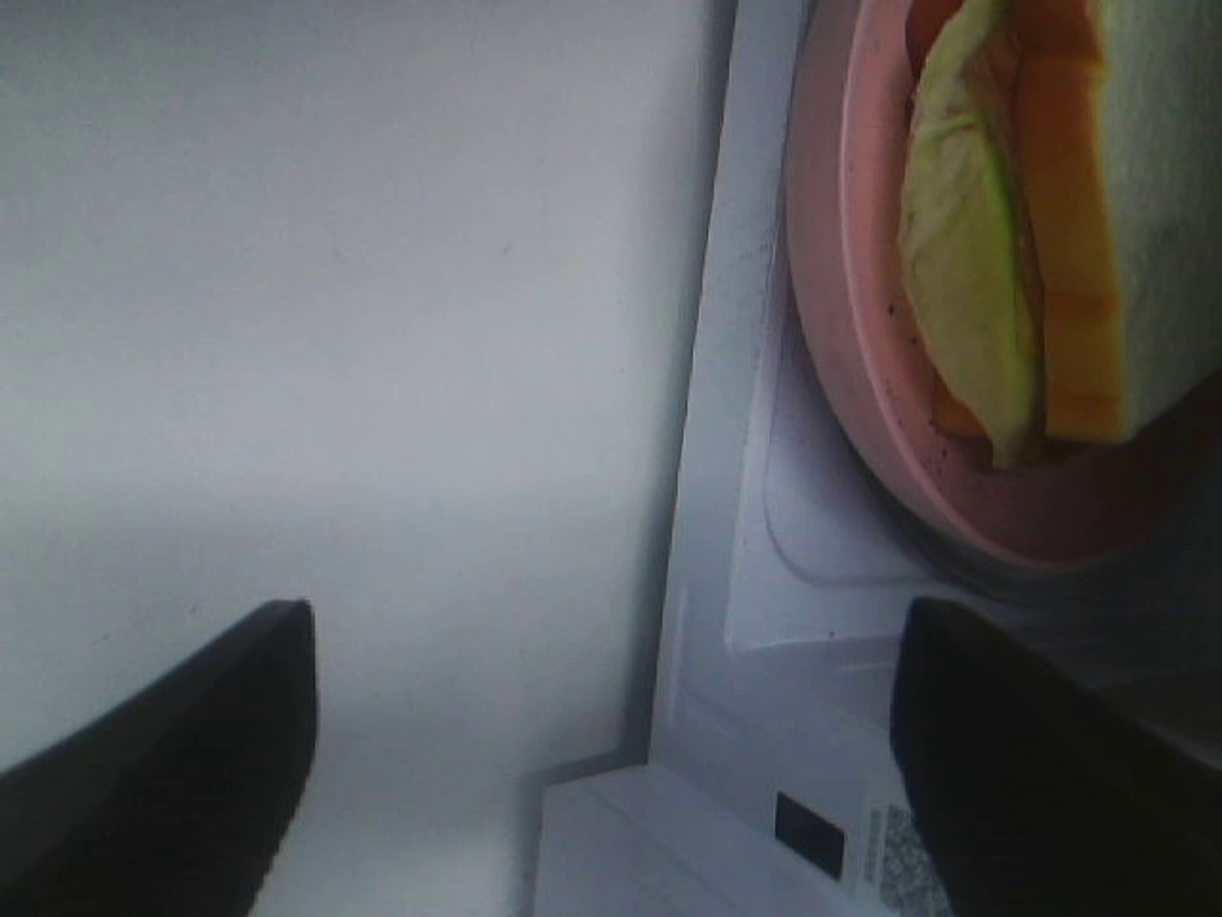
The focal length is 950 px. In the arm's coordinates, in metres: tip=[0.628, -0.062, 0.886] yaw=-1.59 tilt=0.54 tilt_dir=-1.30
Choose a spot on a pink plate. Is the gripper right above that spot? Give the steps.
Pink plate: pixel (1072, 511)
Going straight down, the gripper lands at: (317, 436)
Error right in the image: about 0.203 m
Error up in the image: about -0.030 m
Image right, in the arm's axes = (cos(yaw), sin(yaw)) = (cos(-1.59), sin(-1.59)) = (-0.019, -1.000)
Image up, in the arm's axes = (-sin(yaw), cos(yaw)) = (1.000, -0.019)
Move = error right * image right + error up * image up = 0.203 * (-0.019, -1.000) + (-0.030) * (1.000, -0.019) = (-0.034, -0.202) m
New position = tip + move = (0.628, -0.062) + (-0.034, -0.202) = (0.594, -0.264) m
Length of the move = sqrt((-0.034)^2 + (-0.202)^2) = 0.205 m
Lined up (within 0.02 m)? 0.205 >= 0.02, so no
